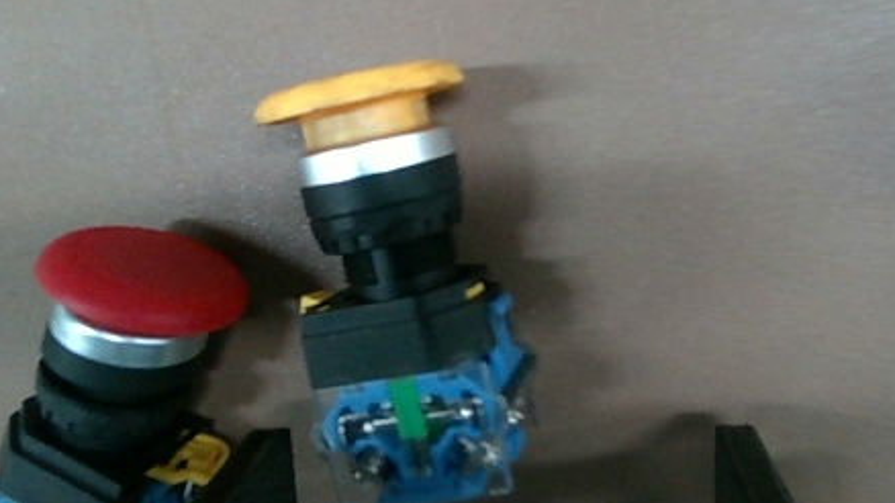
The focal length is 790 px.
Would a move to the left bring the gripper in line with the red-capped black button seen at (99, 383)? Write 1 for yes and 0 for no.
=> 1
